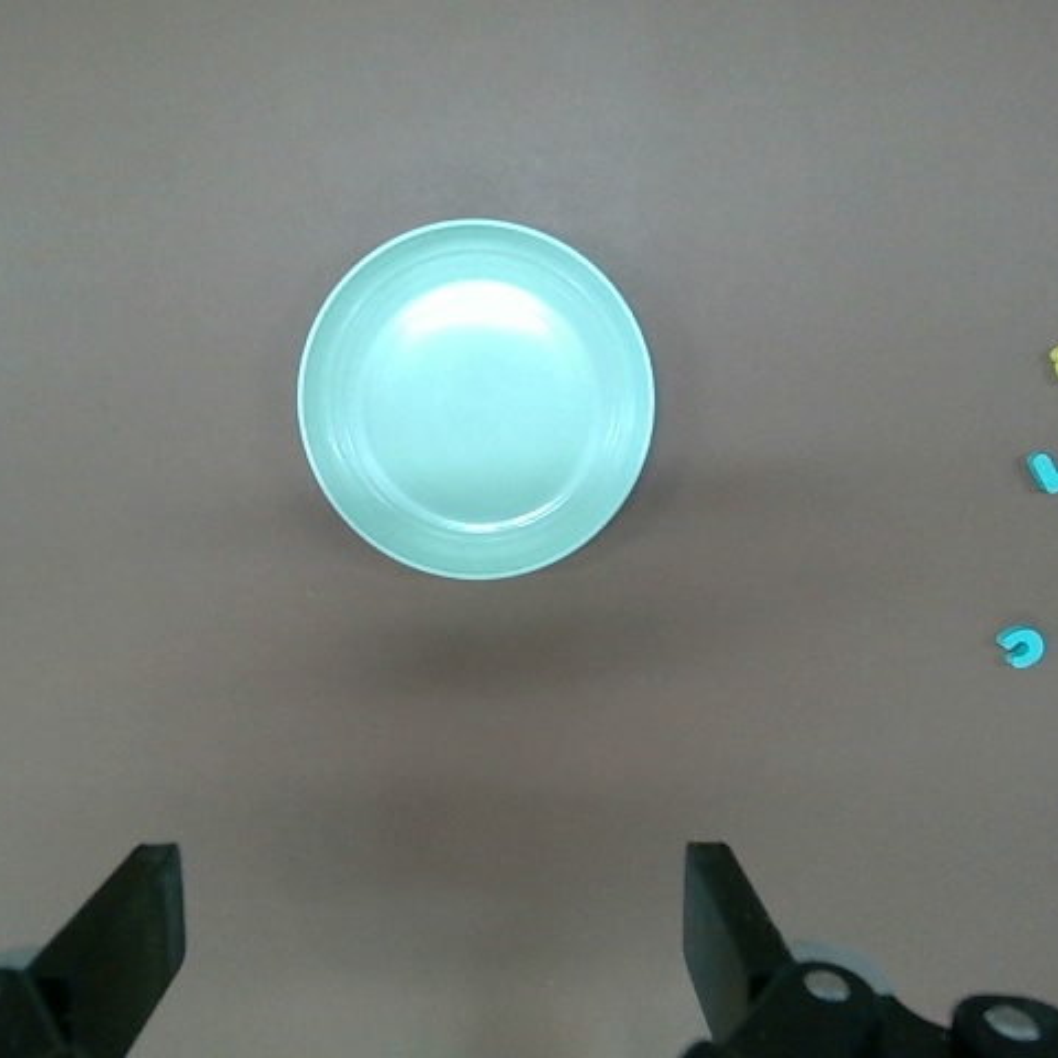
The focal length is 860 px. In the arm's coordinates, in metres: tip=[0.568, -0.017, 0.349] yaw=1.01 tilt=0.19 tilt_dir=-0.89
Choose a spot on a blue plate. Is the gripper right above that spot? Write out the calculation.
Blue plate: pixel (474, 386)
Spot straight below the gripper: (507, 487)
Error right in the image ≈ -0.017 m
Error up in the image ≈ 0.058 m
Image right, in the arm's axes = (cos(yaw), sin(yaw)) = (cos(1.01), sin(1.01)) = (0.532, 0.847)
Image up, in the arm's axes = (-sin(yaw), cos(yaw)) = (-0.847, 0.532)
Move = error right * image right + error up * image up = -0.017 * (0.532, 0.847) + 0.058 * (-0.847, 0.532) = (-0.058, 0.016) m
Goal = tip + move = (0.568, -0.017) + (-0.058, 0.016) = (0.510, -0.001) m
Length of the move = sqrt((-0.058)^2 + 0.016^2) = 0.060 m
Lined up (within 0.02 m)? 0.060 >= 0.02, so no
